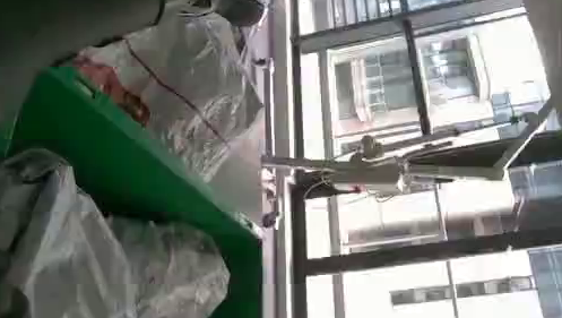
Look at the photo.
From this vantage point, how far off is pixel (243, 301)?
Pixel (243, 301) lies at roughly 22.9 inches from the camera.

Along the optical axis, what's the offset from pixel (15, 222) to pixel (248, 294)?
Along the depth axis, pixel (248, 294) lies beyond pixel (15, 222) by 13.4 inches.

how far pixel (17, 181) from pixel (248, 294)
The straight-line distance between pixel (17, 181) and pixel (248, 294) is 14.9 inches.

Distance of pixel (15, 222) relative to pixel (243, 301)?
Pixel (243, 301) and pixel (15, 222) are 14.8 inches apart.

Could you estimate how far pixel (17, 181) is from the camera?
The camera sees pixel (17, 181) at a depth of 9.9 inches.

